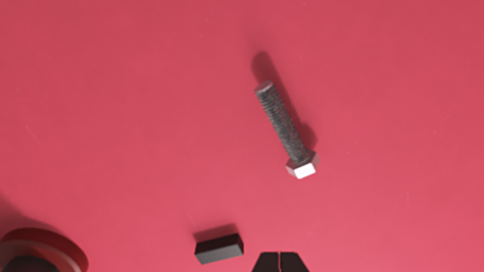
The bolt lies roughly 12.0 cm from the fingertips.
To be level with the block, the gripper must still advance 12.3 cm.
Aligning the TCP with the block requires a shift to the left.
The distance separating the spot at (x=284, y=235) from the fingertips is 18.9 cm.
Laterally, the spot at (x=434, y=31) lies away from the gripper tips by 11.3 cm right.
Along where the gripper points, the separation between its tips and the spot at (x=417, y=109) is 13.9 cm.
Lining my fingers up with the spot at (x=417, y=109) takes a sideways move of 11.8 cm right.
